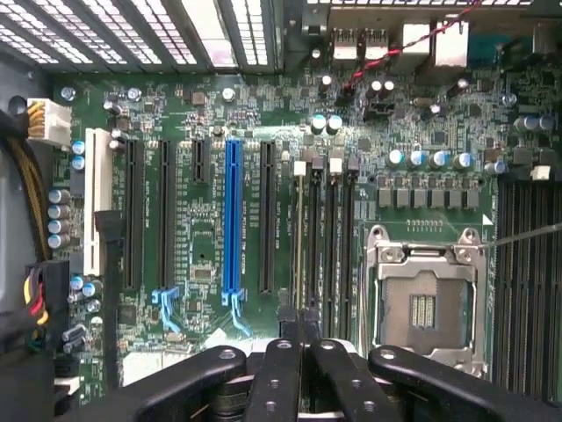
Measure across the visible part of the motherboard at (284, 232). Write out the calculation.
True span ≈ 26.7 cm
Endpoints: (58, 239), (495, 227)
Span in pixels = √((495 − 58)² + (239 − 227)²) = 437 px
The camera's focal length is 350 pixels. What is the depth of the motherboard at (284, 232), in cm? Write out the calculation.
Depth = focal length × true span / span in pixels = 350 × 26.7 / 437 = 21.4 cm
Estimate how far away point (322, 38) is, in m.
0.196
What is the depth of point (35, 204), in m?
0.203
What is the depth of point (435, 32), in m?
0.180
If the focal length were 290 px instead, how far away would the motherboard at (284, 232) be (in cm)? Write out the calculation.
Depth = focal length × true span / span in pixels = 290 × 26.7 / 437 = 17.7 cm
